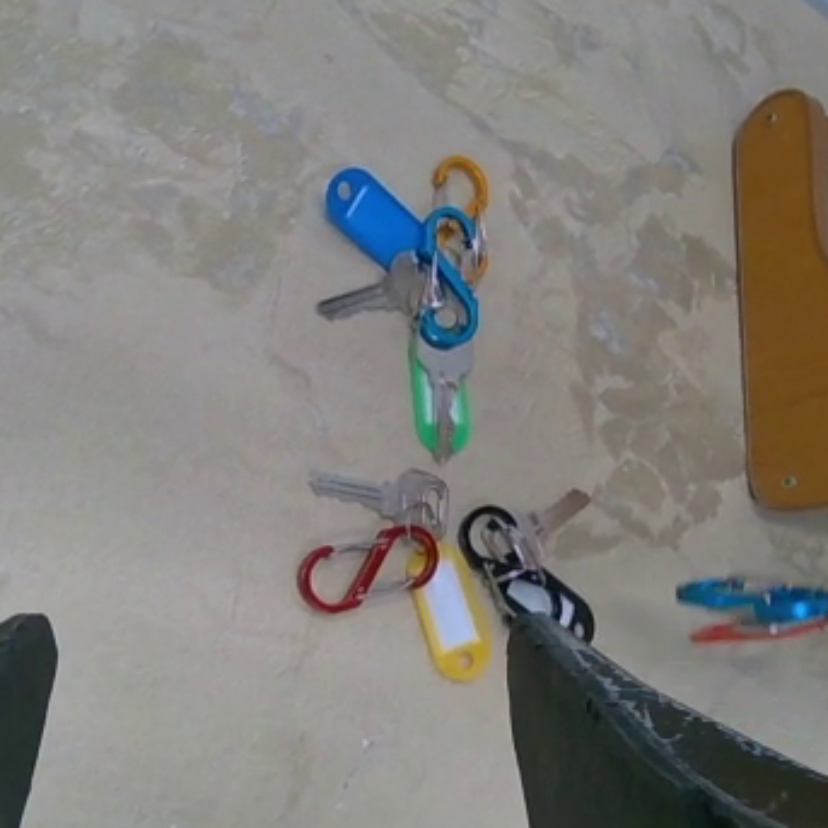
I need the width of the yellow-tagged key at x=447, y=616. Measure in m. 0.024
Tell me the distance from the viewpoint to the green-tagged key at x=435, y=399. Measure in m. 0.340
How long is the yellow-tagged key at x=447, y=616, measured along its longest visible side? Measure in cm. 4.0
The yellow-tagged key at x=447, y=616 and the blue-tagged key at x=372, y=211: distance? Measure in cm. 14.4
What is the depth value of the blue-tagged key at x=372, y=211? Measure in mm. 331
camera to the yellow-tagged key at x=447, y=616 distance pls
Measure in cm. 32.6
